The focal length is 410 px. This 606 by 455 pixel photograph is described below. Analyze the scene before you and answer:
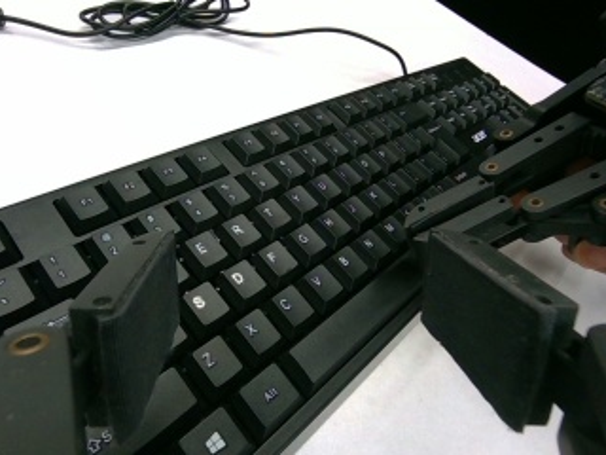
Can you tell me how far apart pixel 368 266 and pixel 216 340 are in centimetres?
8.3

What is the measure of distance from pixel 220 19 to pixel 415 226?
0.239 m

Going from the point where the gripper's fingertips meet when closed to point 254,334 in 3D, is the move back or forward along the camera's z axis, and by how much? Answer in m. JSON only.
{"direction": "forward", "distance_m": 0.034}

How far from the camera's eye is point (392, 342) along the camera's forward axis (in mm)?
192

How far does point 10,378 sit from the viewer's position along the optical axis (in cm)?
5.5

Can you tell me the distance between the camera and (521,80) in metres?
0.464

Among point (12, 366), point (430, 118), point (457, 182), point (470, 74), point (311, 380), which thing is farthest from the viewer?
point (470, 74)

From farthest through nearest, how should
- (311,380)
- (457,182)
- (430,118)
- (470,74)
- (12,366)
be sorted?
(470,74)
(430,118)
(457,182)
(311,380)
(12,366)

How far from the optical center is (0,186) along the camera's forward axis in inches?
6.58

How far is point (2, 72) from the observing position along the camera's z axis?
0.685 ft

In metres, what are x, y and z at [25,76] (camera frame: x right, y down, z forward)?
(-0.153, -0.083, 0.213)

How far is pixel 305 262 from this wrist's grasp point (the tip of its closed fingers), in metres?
0.066

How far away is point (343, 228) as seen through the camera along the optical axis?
19.7 centimetres

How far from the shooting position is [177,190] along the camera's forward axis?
176 mm

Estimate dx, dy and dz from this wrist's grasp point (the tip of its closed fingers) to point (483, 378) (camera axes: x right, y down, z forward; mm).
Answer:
(35, 22, -31)

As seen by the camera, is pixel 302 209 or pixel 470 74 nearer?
pixel 302 209

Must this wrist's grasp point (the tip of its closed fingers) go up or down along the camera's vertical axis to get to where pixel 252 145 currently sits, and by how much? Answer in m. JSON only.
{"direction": "up", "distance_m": 0.049}

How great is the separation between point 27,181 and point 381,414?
182 millimetres

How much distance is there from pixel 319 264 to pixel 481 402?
0.095 meters

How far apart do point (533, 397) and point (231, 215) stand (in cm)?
13.3

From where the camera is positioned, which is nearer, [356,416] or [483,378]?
[483,378]

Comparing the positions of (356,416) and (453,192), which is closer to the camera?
(356,416)

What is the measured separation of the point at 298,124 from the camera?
0.233 m

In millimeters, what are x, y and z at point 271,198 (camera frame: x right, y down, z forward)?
(-15, -14, 198)

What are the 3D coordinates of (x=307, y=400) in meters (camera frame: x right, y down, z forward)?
(0.001, 0.062, 0.146)

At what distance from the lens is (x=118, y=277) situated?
0.245 ft

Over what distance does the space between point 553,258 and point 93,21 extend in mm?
333
